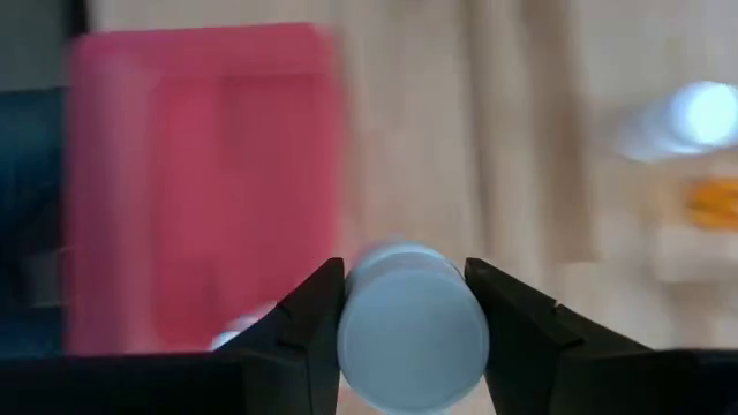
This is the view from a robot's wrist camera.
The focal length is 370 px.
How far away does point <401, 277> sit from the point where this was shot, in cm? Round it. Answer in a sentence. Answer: The distance from the camera to point <401, 277> comes out to 8 centimeters.
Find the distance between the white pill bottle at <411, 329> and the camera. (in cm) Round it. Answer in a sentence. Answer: The camera is separated from the white pill bottle at <411, 329> by 8 centimeters.
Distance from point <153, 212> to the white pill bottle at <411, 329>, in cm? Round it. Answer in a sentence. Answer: The segment joining the white pill bottle at <411, 329> and point <153, 212> has a length of 32 centimeters.
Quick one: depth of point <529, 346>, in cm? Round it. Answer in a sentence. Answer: In this image, the depth of point <529, 346> is roughly 7 centimeters.
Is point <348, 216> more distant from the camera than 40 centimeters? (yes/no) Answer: No.
